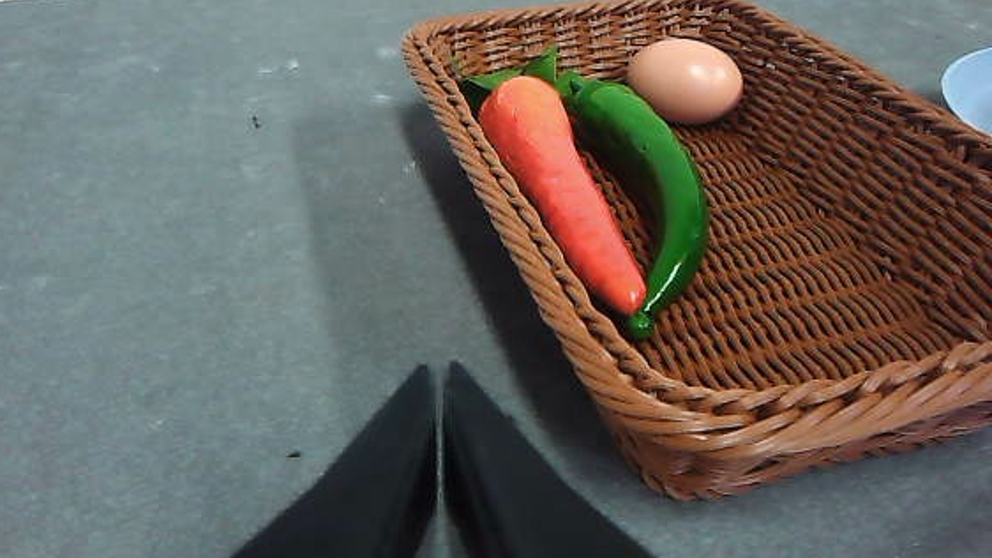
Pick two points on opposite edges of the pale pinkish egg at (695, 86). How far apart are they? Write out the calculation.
Real size: about 5.3 cm
Edges: (653, 44), (724, 115)
Apparent size = sqrt((724 - 653)^2 + (115 - 44)^2) = 100 px
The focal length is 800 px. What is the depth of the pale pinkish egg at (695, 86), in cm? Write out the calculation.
Distance from the camera = focal length * real size / apparent size = 800 * 5.3 / 100 = 42.4 cm
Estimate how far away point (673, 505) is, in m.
0.247
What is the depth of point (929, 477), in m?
0.253
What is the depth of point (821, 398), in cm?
19.5
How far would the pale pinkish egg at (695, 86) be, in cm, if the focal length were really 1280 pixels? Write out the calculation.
Distance from the camera = focal length * real size / apparent size = 1280 * 5.3 / 100 = 67.8 cm
